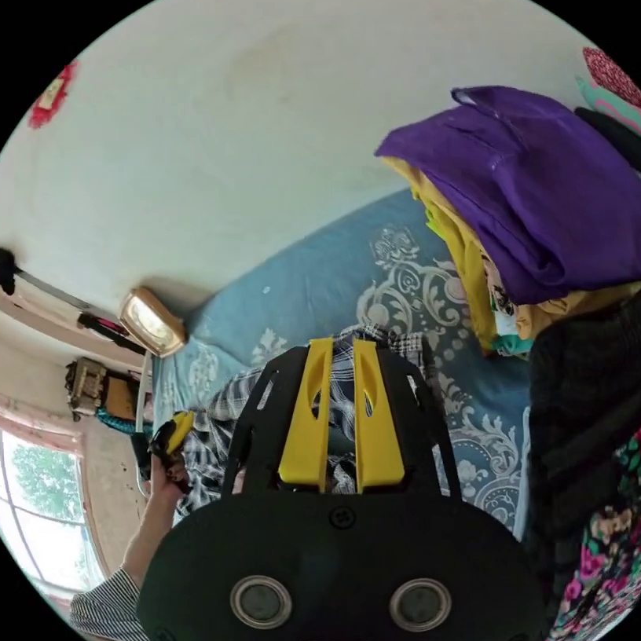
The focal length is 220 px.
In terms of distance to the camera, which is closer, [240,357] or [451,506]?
[451,506]

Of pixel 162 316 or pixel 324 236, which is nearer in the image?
pixel 324 236

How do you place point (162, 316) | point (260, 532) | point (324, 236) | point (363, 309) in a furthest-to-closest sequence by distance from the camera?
point (162, 316), point (324, 236), point (363, 309), point (260, 532)

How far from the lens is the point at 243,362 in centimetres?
65.3

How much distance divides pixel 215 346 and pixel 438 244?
2.593 ft

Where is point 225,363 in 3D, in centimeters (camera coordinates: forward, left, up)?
(71.3, 32.7, -13.8)

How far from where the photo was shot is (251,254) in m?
0.765

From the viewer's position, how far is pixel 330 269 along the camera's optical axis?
1.893 feet

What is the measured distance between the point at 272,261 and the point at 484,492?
828 mm

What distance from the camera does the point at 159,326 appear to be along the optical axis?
944 millimetres

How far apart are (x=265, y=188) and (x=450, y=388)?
65.0cm

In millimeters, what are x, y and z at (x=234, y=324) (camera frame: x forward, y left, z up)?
(754, 304, -7)

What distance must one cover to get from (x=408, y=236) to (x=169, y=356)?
127.7 cm

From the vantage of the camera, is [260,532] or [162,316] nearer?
[260,532]

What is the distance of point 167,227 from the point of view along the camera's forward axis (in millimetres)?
618

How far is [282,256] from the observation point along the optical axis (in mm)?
726

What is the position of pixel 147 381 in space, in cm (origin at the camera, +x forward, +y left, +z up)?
(108.2, 106.3, -32.5)

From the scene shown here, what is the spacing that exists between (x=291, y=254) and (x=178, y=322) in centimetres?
67.8

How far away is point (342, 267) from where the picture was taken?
55.7 centimetres

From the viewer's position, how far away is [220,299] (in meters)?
0.884

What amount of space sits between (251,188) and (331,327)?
44.4 cm

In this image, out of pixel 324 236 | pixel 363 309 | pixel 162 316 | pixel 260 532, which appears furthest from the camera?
pixel 162 316

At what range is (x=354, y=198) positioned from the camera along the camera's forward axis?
1.915ft
